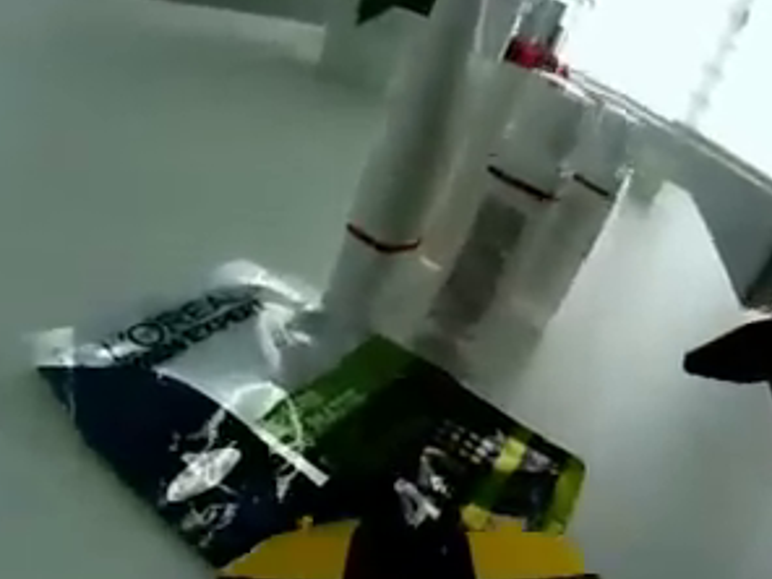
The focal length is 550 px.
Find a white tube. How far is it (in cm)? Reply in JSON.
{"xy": [455, 56], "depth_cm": 18.7}
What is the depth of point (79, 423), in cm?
12.9
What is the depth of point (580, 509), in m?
0.180
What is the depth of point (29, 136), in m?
0.265
